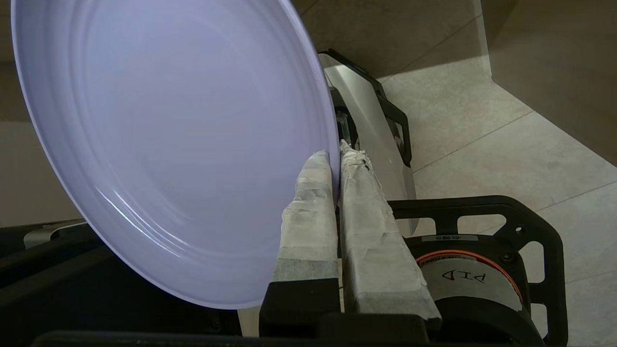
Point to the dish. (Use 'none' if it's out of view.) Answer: (x=164, y=145)
